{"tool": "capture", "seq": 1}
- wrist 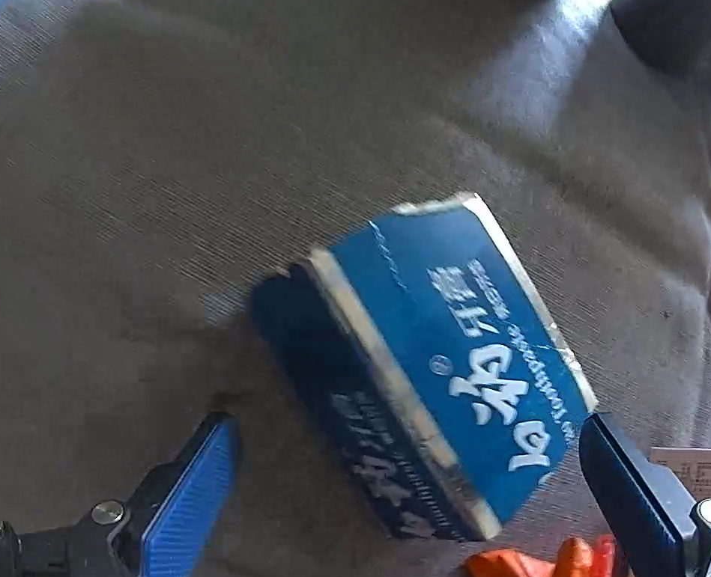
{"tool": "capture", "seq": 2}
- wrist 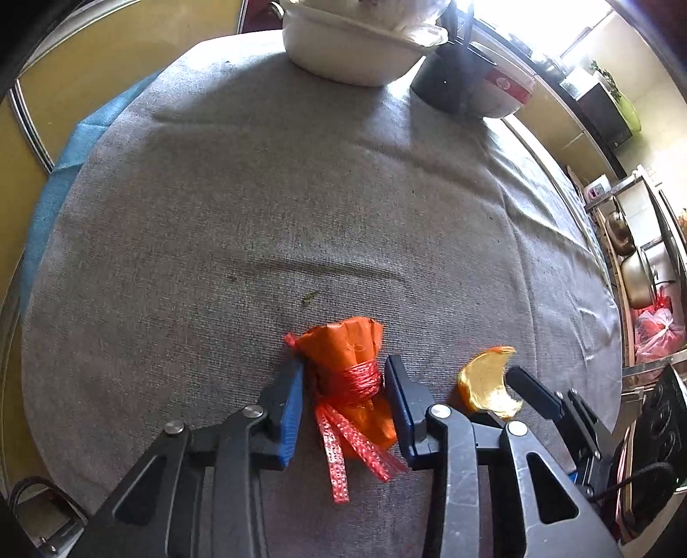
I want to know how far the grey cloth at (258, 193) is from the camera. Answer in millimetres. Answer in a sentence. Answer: Looking through the camera, the grey cloth at (258, 193) is about 147 millimeters away.
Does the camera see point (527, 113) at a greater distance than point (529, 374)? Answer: yes
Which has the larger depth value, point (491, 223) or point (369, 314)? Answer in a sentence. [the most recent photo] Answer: Out of point (491, 223) and point (369, 314), the one further from the camera is point (491, 223).
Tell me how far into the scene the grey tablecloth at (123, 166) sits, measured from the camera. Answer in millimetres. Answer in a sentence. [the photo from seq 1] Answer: The distance from the camera to the grey tablecloth at (123, 166) is 143 millimeters.
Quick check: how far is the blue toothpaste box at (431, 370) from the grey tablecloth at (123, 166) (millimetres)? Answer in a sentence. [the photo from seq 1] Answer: Going straight from the blue toothpaste box at (431, 370) to the grey tablecloth at (123, 166) covers 123 millimeters.
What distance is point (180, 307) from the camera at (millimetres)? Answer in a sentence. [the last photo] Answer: Point (180, 307) sits 115 millimeters from the camera.
